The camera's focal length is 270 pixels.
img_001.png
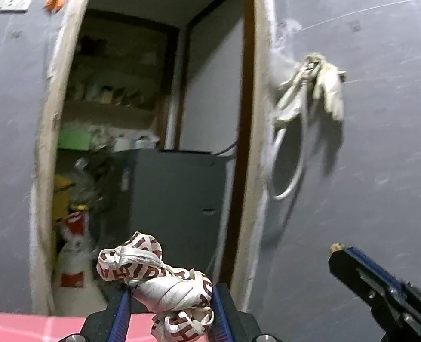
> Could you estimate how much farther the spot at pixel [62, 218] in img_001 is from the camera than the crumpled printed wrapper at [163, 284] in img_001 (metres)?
Taking the crumpled printed wrapper at [163, 284] in img_001 as the reference, the spot at pixel [62, 218] in img_001 is farther away by 1.29m.
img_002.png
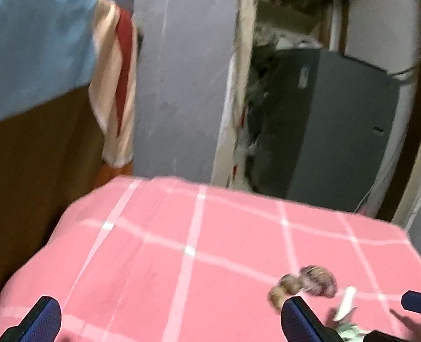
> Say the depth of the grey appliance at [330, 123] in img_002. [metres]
Measured from the camera, the grey appliance at [330, 123] in img_002 is 1.01m away.
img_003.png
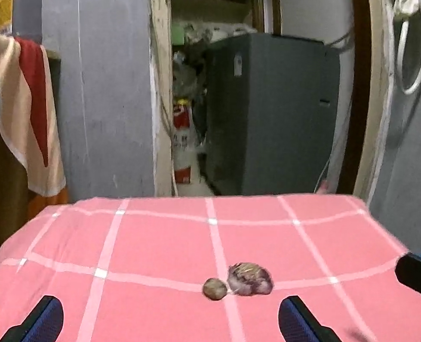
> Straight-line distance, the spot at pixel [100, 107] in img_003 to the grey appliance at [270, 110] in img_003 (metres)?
Going straight from the spot at pixel [100, 107] in img_003 to the grey appliance at [270, 110] in img_003 covers 0.71m.
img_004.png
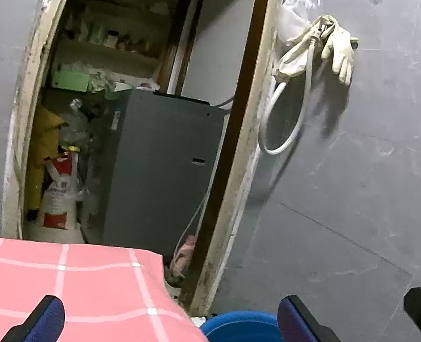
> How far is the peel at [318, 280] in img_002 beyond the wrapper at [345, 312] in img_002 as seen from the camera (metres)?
From the camera, the peel at [318, 280] in img_002 is more distant than the wrapper at [345, 312] in img_002 by 0.05m.
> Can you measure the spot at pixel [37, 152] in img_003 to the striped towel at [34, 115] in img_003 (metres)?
In the real scene, the spot at pixel [37, 152] in img_003 and the striped towel at [34, 115] in img_003 are separated by 0.06m, point to point.
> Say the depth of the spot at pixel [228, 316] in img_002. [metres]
The range from the camera to the spot at pixel [228, 316] in img_002 is 0.16m.
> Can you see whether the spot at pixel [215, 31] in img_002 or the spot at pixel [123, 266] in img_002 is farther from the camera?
Comparing how far the spot at pixel [215, 31] in img_002 and the spot at pixel [123, 266] in img_002 are from the camera, the farther is the spot at pixel [215, 31] in img_002.
